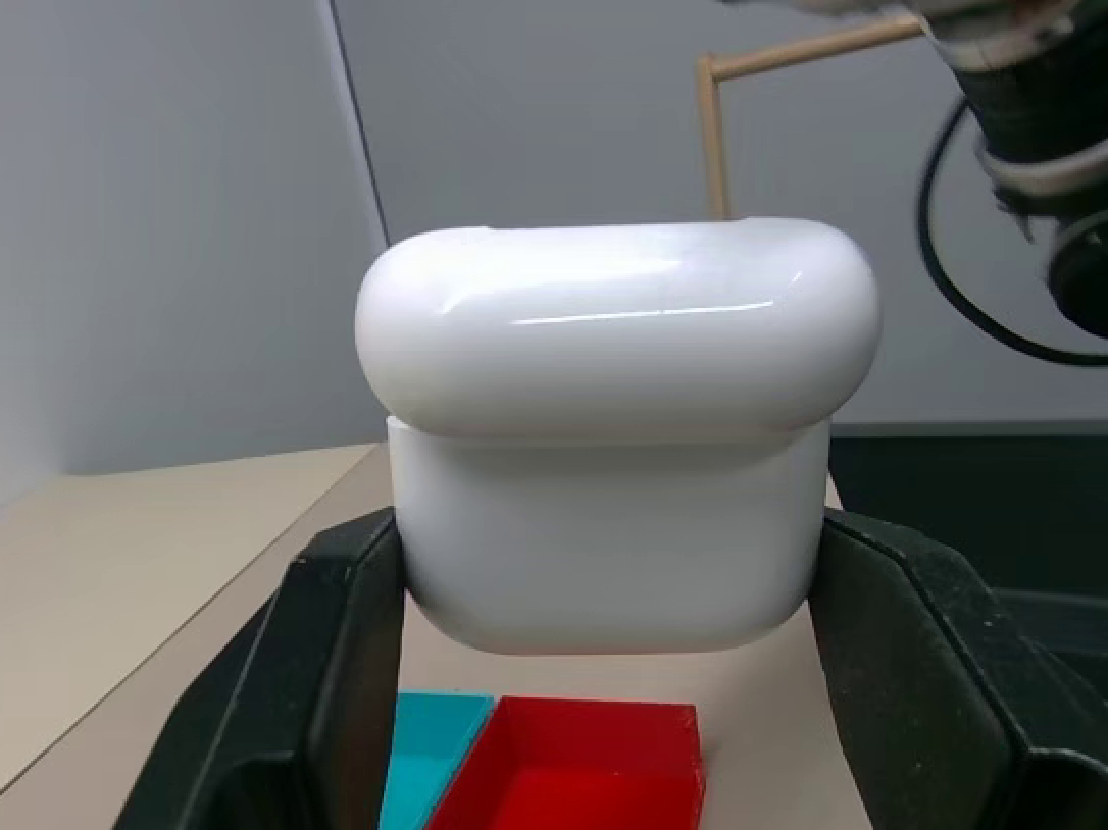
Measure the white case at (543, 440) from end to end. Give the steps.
Actual span ~ 4.7 cm
Opposite edges: (389, 445), (828, 432)
Span in pixels = sqrt((828 - 389)**2 + (445 - 432)**2) = 439 px
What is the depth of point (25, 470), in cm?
76.8
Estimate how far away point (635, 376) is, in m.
0.073
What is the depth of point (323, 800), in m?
0.062
